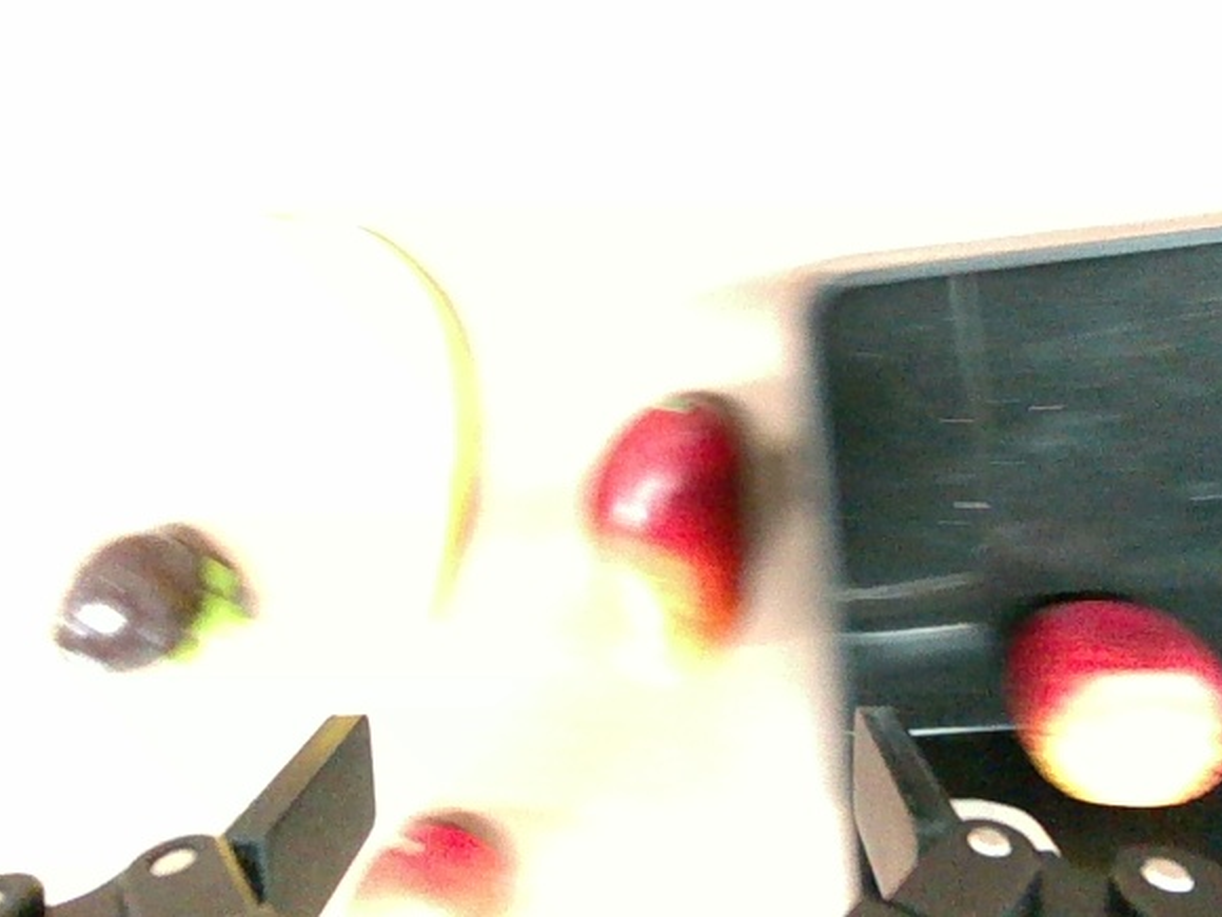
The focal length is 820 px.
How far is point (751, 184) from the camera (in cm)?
30.4
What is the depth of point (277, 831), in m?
0.114
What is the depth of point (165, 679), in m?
0.400
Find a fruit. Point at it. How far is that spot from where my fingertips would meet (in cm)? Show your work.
Where the fingertips would meet: at (619, 729), depth ≈ 16.4 cm
Fruit: at (449, 865), depth ≈ 37.9 cm
Ahead = object depth - fingertip depth = 37.9 - 16.4 = 21.5 cm
Right of the fingertips ≈ -9.3 cm
Down from the fingertips ≈ 14.6 cm
Total distance = sqrt(ahead^2 + right^2 + down^2) = sqrt(21.5^2 + (-9.3)^2 + 14.6^2) = 27.6 cm
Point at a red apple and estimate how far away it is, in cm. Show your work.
Position in the image: (1130, 715)
Edges: (1127, 603), (1127, 806)
Size in pixels = 806 - 603 = 203 px
Actual size ≈ 7.5 cm
Depth = focal length * actual size / size in pixels = 820 * 7.5 / 203 = 30.3 cm
